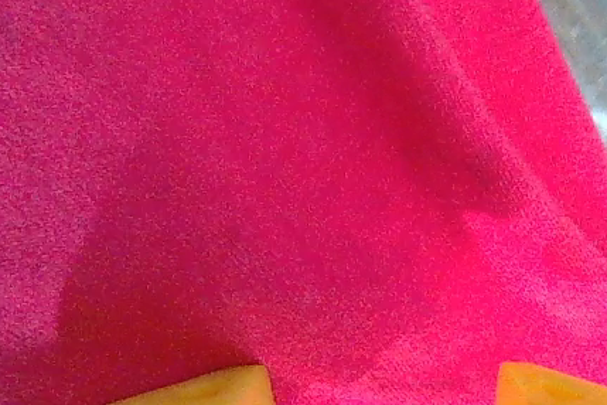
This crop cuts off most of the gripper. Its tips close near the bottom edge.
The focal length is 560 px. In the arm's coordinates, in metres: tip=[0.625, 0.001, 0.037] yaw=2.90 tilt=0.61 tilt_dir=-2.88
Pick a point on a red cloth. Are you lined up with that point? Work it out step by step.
Red cloth: at (251, 109)
Spot straight below the gripper: (362, 378)
Offset right in the picture ≈ -0.017 m
Offset up in the picture ≈ 0.047 m
Picture right, in the arm's axes = (cos(yaw), sin(yaw)) = (cos(2.90), sin(2.90)) = (-0.971, 0.239)
Picture up, in the arm's axes = (-sin(yaw), cos(yaw)) = (-0.239, -0.971)
Move = offset right * picture right + offset up * picture up = -0.017 * (-0.971, 0.239) + 0.047 * (-0.239, -0.971) = (0.005, -0.050) m
Goal = tip + move = (0.625, 0.001) + (0.005, -0.050) = (0.630, -0.049) m
Length of the move = sqrt(0.005^2 + (-0.050)^2) = 0.050 m
Lined up (within 0.02 m)? 0.050 >= 0.02, so no
